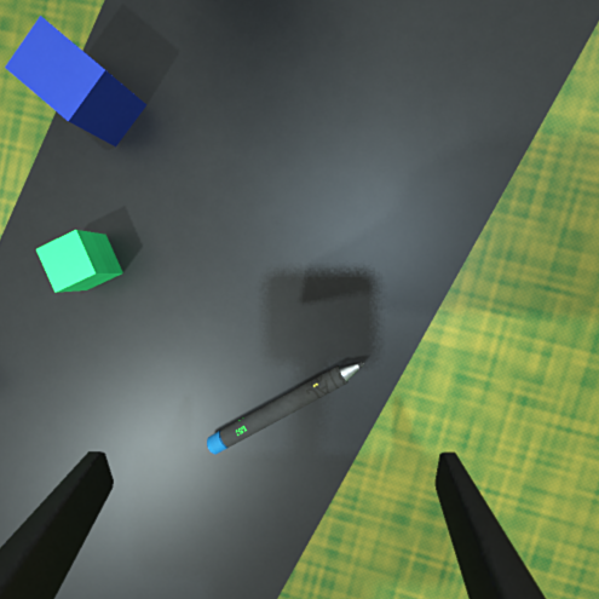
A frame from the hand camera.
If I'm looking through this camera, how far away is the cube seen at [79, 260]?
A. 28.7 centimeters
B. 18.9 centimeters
B
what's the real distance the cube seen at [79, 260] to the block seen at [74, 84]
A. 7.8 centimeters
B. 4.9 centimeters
A
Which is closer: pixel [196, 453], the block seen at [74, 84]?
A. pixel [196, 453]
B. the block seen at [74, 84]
B
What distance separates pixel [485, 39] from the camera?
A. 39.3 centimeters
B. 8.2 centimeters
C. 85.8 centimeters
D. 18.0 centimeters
D
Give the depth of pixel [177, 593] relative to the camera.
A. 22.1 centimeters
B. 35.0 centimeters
A
